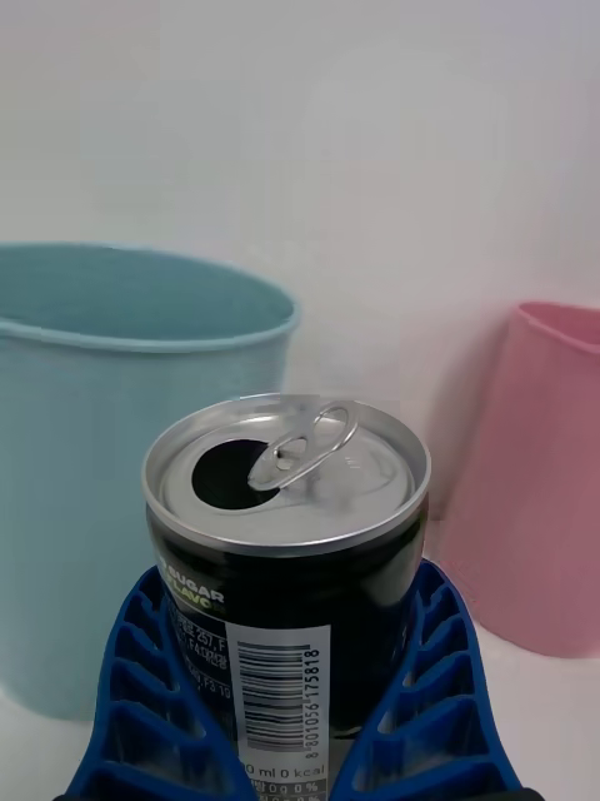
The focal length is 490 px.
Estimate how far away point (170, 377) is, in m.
0.170
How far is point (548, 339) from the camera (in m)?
0.297
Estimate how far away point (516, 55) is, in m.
0.300
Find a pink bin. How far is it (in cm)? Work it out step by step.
Location: (521, 532)
Endpoints: (520, 307), (520, 645)
Apparent size = 645 − 307 = 338 px
True size ≈ 24.4 cm
Distance from the camera = focal length × true size / apparent size = 490 × 24.4 / 338 = 35.4 cm
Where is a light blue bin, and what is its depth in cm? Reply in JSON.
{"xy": [88, 363], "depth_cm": 16.1}
